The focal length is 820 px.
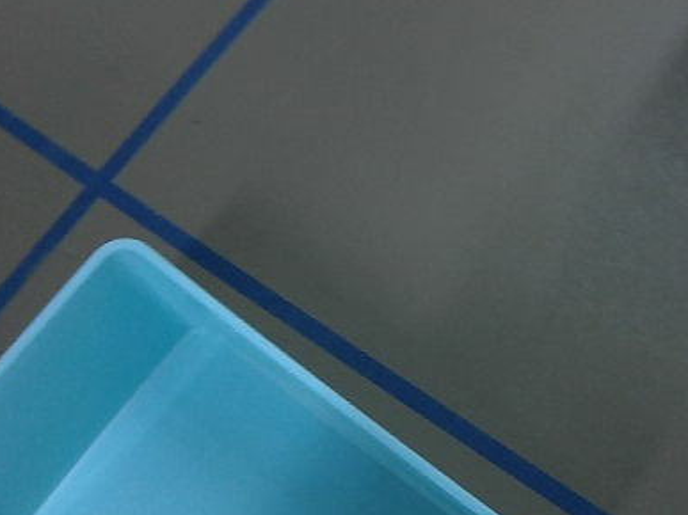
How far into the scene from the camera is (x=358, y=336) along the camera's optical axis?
42.0 cm

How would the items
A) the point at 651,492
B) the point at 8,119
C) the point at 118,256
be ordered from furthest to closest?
the point at 8,119
the point at 651,492
the point at 118,256

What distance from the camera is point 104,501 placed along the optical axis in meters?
0.406

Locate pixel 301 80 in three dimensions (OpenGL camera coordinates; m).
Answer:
(-0.023, 0.099, -0.466)

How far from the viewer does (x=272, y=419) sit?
0.409 metres

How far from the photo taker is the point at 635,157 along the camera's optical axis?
43.0cm

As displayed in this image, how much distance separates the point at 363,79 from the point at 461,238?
0.109 meters

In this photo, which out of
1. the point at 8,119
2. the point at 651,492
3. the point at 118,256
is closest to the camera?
the point at 118,256

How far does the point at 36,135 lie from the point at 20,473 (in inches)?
7.64

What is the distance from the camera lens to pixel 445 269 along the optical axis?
0.425 meters

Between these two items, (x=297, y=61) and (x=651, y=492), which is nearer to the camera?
(x=651, y=492)

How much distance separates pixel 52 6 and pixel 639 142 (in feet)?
1.135

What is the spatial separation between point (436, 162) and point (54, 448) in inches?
9.27

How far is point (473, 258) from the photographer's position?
425 mm

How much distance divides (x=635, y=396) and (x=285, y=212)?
20.4cm

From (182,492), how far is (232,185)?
6.35 inches

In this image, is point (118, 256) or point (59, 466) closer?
point (118, 256)

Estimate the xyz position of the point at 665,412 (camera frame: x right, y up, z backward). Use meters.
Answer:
(0.158, -0.076, -0.389)

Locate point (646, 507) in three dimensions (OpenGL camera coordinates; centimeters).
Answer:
(14.4, -11.9, -37.8)

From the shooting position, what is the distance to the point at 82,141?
47.0 cm

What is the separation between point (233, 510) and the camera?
0.398 m

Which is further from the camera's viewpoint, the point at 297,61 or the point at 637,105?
the point at 297,61

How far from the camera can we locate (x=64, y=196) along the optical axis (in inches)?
18.15
